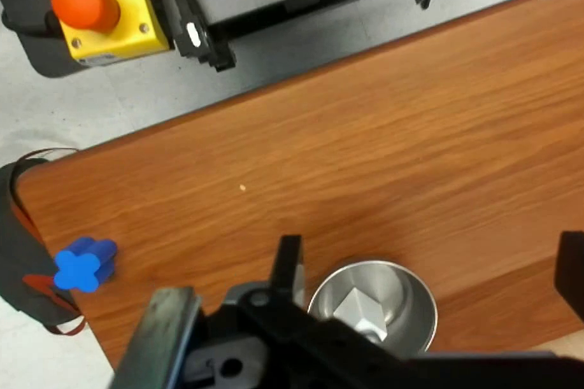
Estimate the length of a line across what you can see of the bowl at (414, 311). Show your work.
Physical size ≈ 11.3 cm
Endpoints: (327, 276), (435, 327)
Size in the image = sqrt((435 - 327)^2 + (327 - 276)^2) = 119 px
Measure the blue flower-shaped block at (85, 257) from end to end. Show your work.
Physical size ≈ 4.9 cm
Endpoints: (83, 291), (87, 237)
Size in the image = sqrt((87 - 83)^2 + (291 - 237)^2) = 54 px
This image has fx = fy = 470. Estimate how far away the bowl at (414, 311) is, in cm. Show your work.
Distance = focal length * physical size / size in the image = 470 * 11.3 / 119 = 44.6 cm
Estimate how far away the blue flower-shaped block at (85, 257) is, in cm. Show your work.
Distance = focal length * physical size / size in the image = 470 * 4.9 / 54 = 42.6 cm
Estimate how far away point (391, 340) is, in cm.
46.5
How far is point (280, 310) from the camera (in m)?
0.110
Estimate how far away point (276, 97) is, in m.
0.415
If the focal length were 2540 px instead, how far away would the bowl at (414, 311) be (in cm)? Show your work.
Distance = focal length * physical size / size in the image = 2540 * 11.3 / 119 = 241.2 cm
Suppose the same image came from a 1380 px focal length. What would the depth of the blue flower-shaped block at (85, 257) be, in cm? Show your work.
Distance = focal length * physical size / size in the image = 1380 * 4.9 / 54 = 125.2 cm
